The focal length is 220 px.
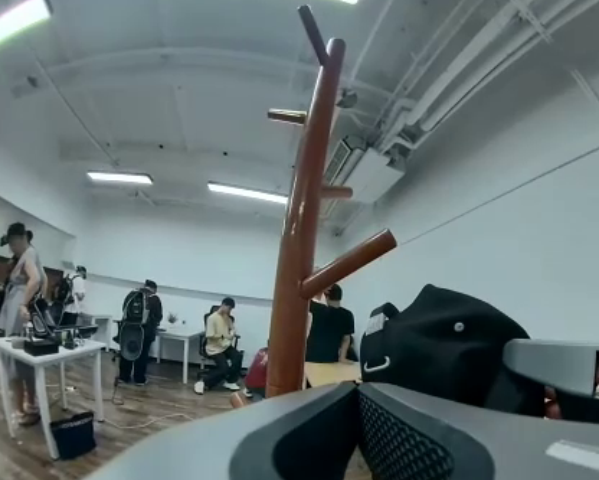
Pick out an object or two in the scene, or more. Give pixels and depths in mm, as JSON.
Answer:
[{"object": "cap", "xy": [451, 346], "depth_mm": 122}, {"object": "stand", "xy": [301, 231], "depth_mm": 195}]

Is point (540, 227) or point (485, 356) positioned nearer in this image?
point (485, 356)

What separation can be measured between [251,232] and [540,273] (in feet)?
14.433

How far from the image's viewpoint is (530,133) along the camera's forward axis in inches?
38.15

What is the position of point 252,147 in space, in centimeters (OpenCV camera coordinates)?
(-71.5, -135.8, 326.1)

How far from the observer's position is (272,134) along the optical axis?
2975mm

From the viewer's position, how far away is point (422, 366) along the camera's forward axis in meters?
0.124

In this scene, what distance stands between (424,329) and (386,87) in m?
2.624

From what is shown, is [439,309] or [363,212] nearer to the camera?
[439,309]

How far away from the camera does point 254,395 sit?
2653 mm

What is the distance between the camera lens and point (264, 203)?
428.4cm

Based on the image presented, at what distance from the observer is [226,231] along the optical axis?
439.9cm

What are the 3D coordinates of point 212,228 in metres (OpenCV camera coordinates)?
(-1.704, -0.248, 4.358)

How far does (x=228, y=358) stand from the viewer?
10.090ft

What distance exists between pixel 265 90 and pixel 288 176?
64.63 inches

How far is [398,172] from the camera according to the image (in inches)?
89.24

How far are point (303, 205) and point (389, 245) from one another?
89 millimetres

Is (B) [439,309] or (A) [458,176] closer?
(B) [439,309]
